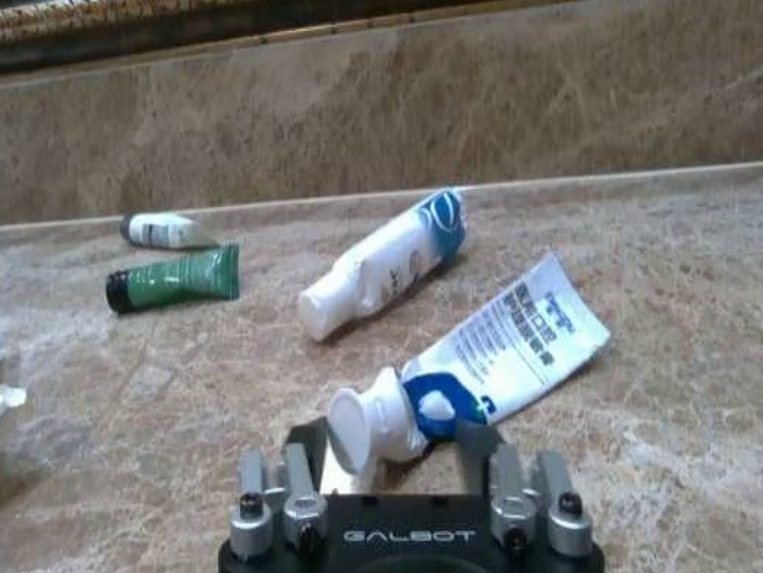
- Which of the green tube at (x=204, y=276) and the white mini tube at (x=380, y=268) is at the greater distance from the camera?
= green tube
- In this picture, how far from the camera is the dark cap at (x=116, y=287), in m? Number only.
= 0.364
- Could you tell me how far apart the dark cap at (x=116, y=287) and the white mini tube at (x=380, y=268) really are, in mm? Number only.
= 206
